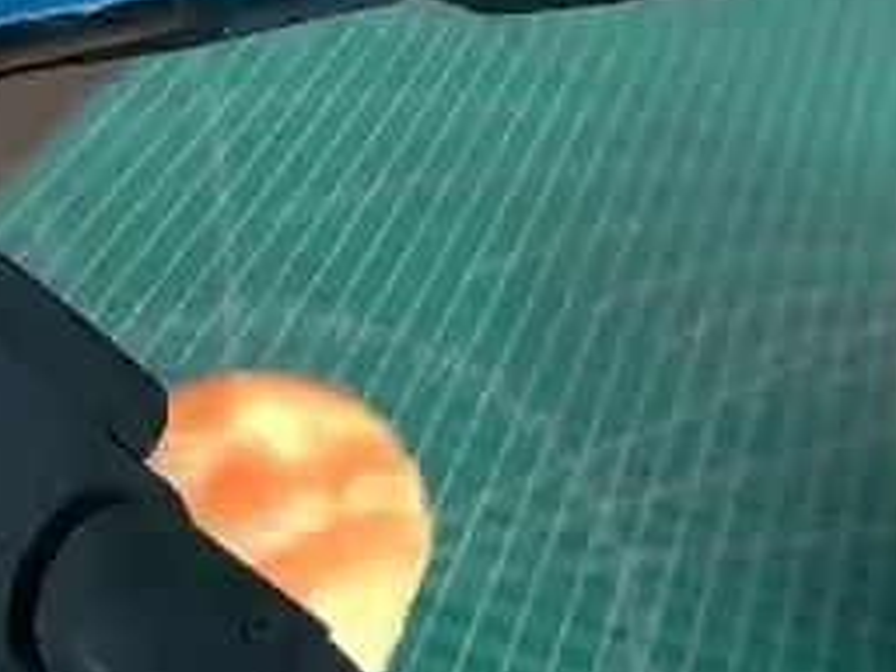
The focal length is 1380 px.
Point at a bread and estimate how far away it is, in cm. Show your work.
Position in the image: (285, 467)
Opposite edges: (193, 386), (419, 585)
Span in pixels = sqrt((419 - 193)^2 + (585 - 386)^2) = 301 px
Physical span: about 6.4 cm
Depth = focal length * physical span / span in pixels = 1380 * 6.4 / 301 = 29.3 cm
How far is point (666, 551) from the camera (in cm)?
32.9
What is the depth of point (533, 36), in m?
0.475
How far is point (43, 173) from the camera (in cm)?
40.0
